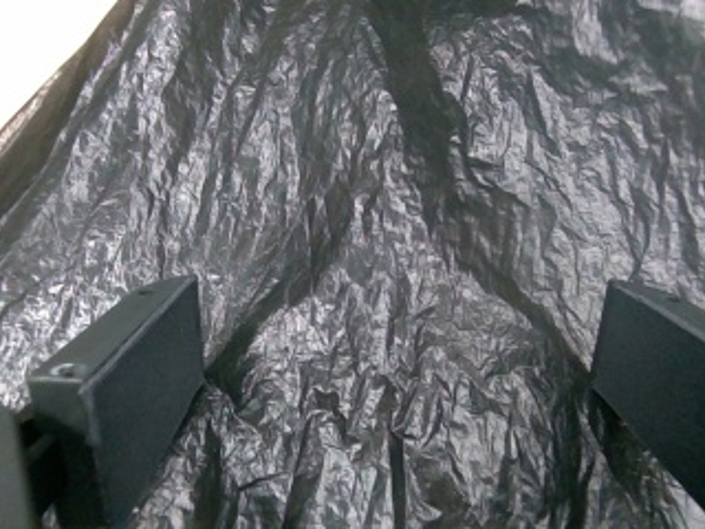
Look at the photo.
Q: What is the distance between the camera and the wrinkled bag at pixel (402, 254)? If it isn't there, say 'skip'.
A: 11.2 cm
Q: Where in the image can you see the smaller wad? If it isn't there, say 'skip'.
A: skip
Q: Quick one: the spot at (454, 336) nearer the lens than the spot at (408, 124)? Yes or no?
A: yes
